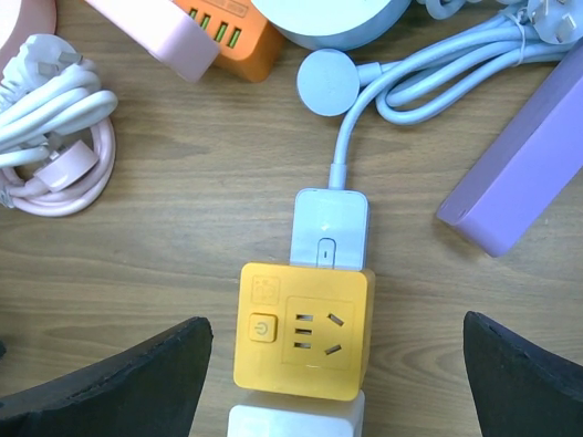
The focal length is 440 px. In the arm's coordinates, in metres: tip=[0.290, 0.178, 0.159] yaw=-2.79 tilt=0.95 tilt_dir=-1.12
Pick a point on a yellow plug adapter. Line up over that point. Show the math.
Yellow plug adapter: pixel (302, 334)
Spot straight below the gripper: (352, 319)
Error right in the picture: about -0.023 m
Error up in the picture: about -0.007 m
Picture right, in the arm's axes = (cos(yaw), sin(yaw)) = (cos(-2.79), sin(-2.79)) = (-0.939, -0.344)
Picture up, in the arm's axes = (-sin(yaw), cos(yaw)) = (0.344, -0.939)
Move = error right * picture right + error up * picture up = -0.023 * (-0.939, -0.344) + (-0.007) * (0.344, -0.939) = (0.019, 0.014) m
Target = tip + move = (0.290, 0.178) + (0.019, 0.014) = (0.309, 0.192) m
Length of the move = sqrt(0.019^2 + 0.014^2) = 0.024 m
Lined up to begin with (within 0.02 m)? 0.024 >= 0.02, so no
